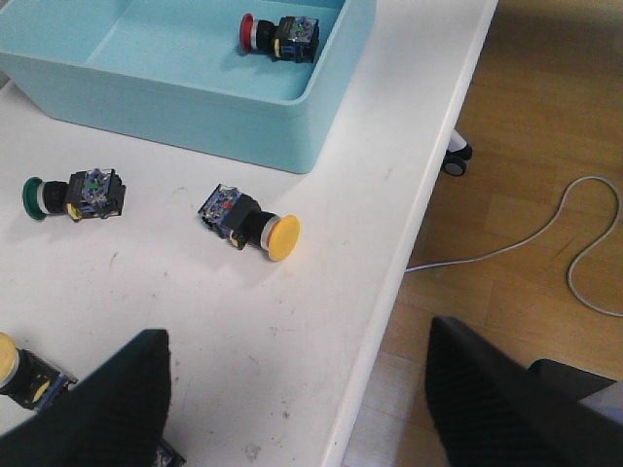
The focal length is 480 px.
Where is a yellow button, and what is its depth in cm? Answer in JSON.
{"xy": [284, 233], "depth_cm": 36.6}
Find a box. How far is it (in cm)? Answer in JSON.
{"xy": [212, 89], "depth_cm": 35.5}
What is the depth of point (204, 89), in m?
0.357
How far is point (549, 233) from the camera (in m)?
1.270
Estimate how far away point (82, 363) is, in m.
0.364
